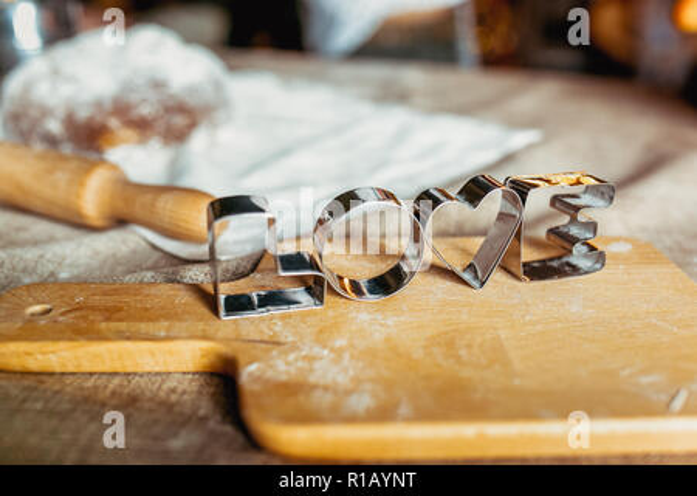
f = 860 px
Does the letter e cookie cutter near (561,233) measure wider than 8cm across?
Nope.

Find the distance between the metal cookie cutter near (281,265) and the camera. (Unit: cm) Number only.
39.7

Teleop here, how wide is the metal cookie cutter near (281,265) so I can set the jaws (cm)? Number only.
4.7

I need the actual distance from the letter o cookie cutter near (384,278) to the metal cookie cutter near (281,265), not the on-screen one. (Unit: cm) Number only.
5.7

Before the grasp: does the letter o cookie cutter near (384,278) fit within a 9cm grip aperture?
Yep.

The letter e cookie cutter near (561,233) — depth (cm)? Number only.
46.0

